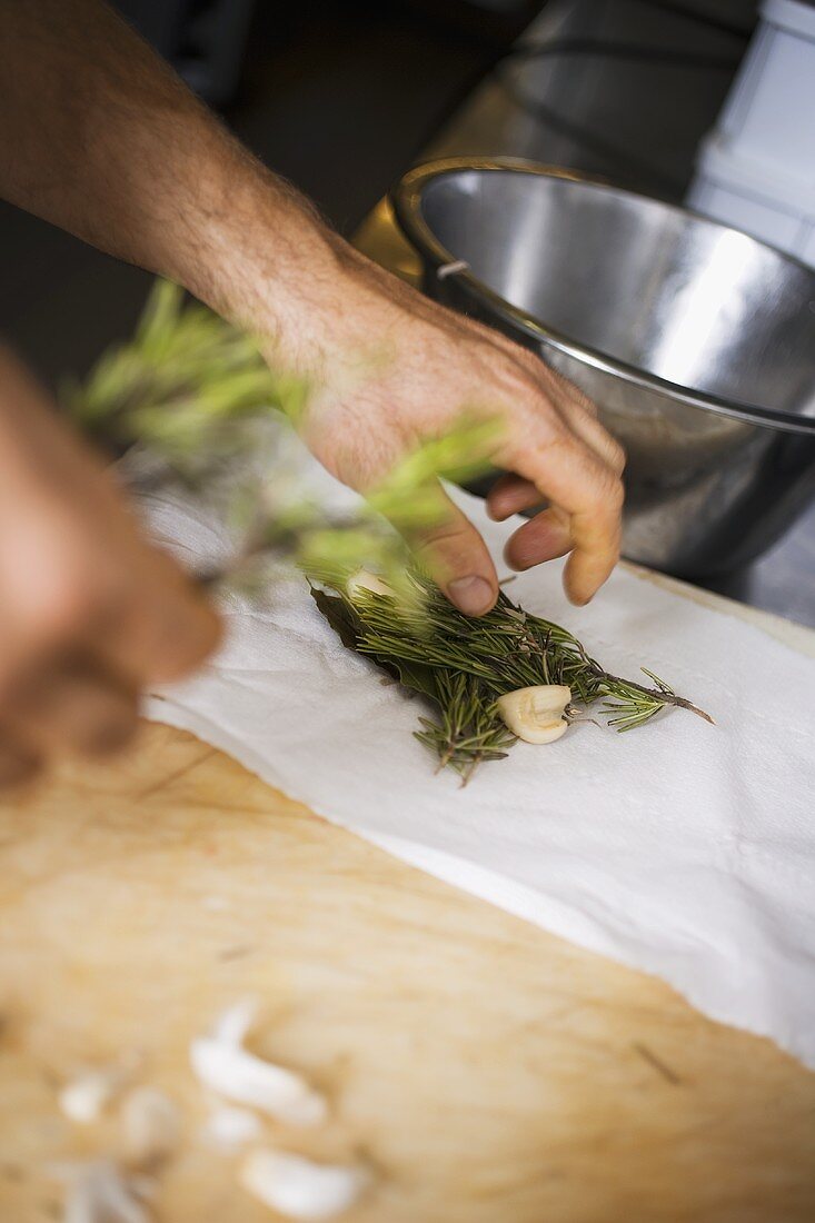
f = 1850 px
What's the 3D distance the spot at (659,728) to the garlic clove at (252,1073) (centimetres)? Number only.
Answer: 17.0
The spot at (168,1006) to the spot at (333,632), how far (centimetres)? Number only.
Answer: 13.9
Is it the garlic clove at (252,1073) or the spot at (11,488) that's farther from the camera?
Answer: garlic clove at (252,1073)
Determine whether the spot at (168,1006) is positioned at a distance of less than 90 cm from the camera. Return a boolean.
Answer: True
